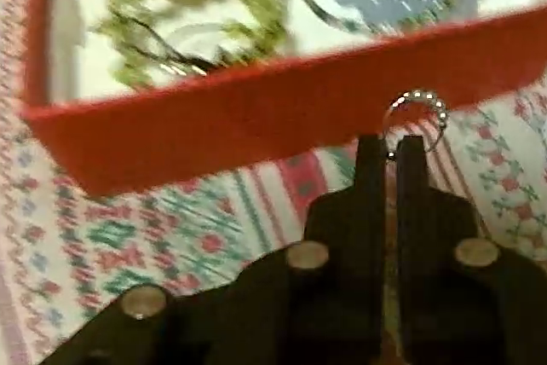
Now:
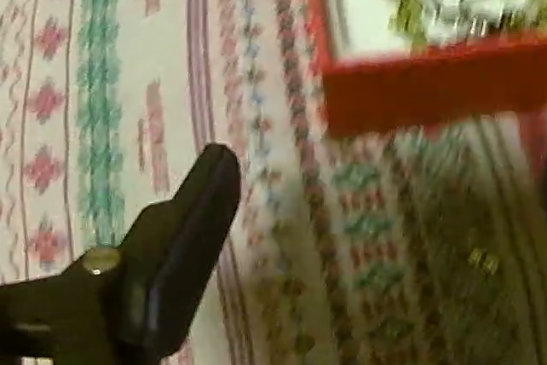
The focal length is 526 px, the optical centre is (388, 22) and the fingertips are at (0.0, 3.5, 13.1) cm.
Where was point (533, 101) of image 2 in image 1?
[294, 146]
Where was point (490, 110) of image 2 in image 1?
[246, 159]
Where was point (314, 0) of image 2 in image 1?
[32, 55]
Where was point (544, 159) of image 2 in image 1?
[307, 206]
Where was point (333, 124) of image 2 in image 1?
[81, 181]
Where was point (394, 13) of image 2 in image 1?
[121, 61]
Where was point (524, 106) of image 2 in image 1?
[284, 152]
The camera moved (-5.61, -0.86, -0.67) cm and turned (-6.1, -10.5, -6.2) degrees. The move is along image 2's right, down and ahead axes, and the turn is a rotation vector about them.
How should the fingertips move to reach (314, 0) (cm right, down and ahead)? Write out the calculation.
Same point in image 1: (32, 55)
Lens distortion: too large to triangulate
Depth ≈ 14.1 cm
Right of the camera = (x - centre x) × depth / focal length = (314 - 388) × 14.1 / 526 = -2.0 cm
Down from the camera = (y - centre y) × depth / focal length = (0 - 22) × 14.1 / 526 = -0.6 cm
Offset = (right, down, depth) - fingertips = (-2.0, -0.6, 14.1) - (0.0, 3.5, 13.1) = (-2.0, -4.1, 1.0) cm
Between the fingers? no
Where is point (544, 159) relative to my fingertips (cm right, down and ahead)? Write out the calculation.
Same point in image 1: (307, 206)
Lens distortion: too large to triangulate
Depth ≈ 17.9 cm
Right of the camera ≈ 5.6 cm
Down from the camera ≈ 5.0 cm
Offset = (right, down, depth) - fingertips = (5.6, 5.0, 17.9) - (0.0, 3.5, 13.1) = (5.6, 1.5, 4.8) cm
Between the fingers? no
